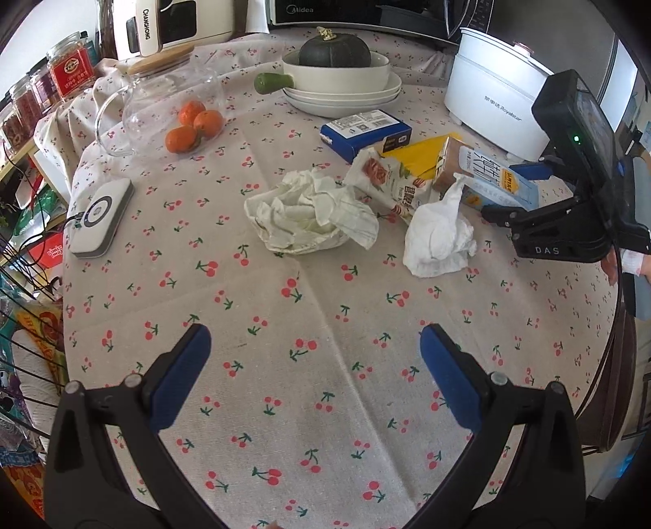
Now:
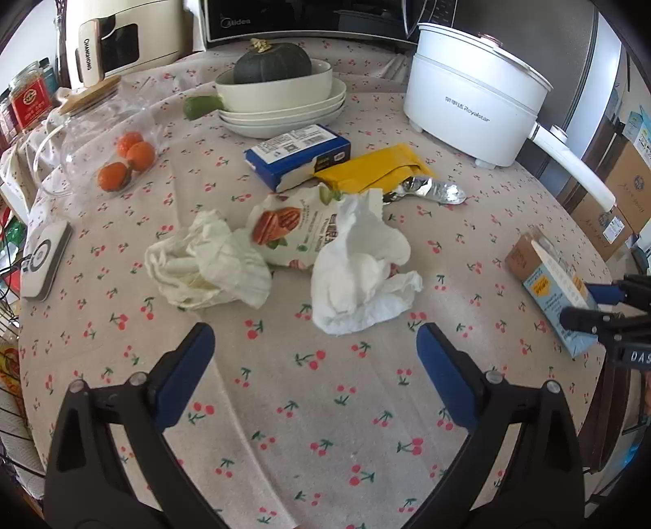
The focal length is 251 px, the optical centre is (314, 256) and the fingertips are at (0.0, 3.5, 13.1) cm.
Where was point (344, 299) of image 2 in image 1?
[442, 247]
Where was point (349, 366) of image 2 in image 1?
[427, 305]
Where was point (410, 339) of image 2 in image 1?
[469, 288]
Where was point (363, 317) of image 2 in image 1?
[439, 266]
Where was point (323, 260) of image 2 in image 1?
[425, 215]
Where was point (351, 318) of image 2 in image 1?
[432, 265]
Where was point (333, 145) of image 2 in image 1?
[398, 128]
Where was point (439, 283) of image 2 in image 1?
[487, 246]
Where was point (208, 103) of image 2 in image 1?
[279, 80]
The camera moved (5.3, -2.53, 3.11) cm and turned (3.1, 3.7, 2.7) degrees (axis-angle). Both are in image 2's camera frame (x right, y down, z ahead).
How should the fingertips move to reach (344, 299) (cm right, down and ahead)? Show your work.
Same point in image 1: (442, 247)
Lens distortion: too large to triangulate
Estimated depth: about 14.3 cm
Right of the camera = (x - centre x) * depth / focal length = (344 - 314) * 14.3 / 251 = 1.7 cm
Down from the camera = (y - centre y) * depth / focal length = (299 - 256) * 14.3 / 251 = 2.4 cm
Offset = (right, down, depth) - fingertips = (1.7, 2.4, 14.3) - (0.0, 3.5, 13.1) = (1.7, -1.1, 1.2) cm
Between the fingers? maybe
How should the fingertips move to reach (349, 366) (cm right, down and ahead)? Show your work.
Same point in image 1: (427, 305)
Lens distortion: too large to triangulate
Estimated depth: about 14.0 cm
Right of the camera: about 2.1 cm
Down from the camera: about 6.6 cm
Offset = (right, down, depth) - fingertips = (2.1, 6.6, 14.0) - (0.0, 3.5, 13.1) = (2.1, 3.1, 0.9) cm
Between the fingers? no
